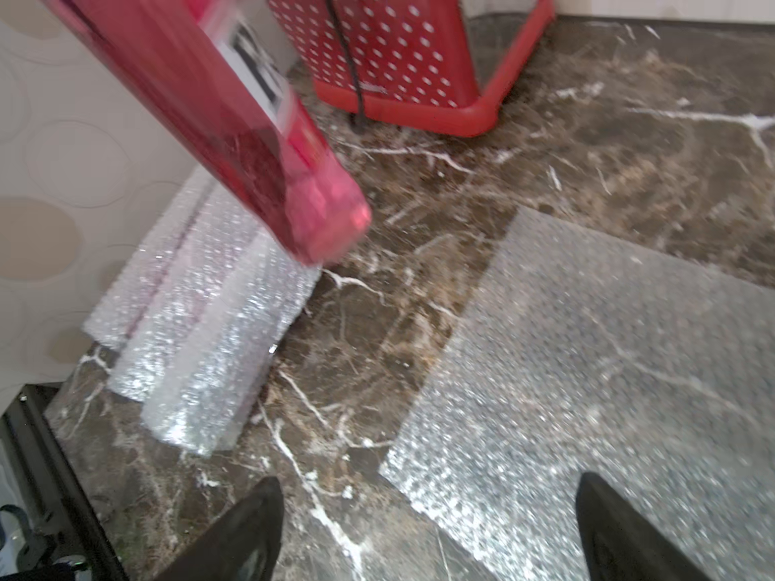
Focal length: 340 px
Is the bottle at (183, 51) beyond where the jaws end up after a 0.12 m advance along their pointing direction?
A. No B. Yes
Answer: A. No
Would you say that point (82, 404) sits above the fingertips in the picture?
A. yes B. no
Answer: A. yes
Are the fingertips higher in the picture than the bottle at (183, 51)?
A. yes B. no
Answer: B. no
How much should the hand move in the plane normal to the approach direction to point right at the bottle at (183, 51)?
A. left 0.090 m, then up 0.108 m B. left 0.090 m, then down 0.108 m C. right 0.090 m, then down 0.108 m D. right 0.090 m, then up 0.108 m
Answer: A. left 0.090 m, then up 0.108 m
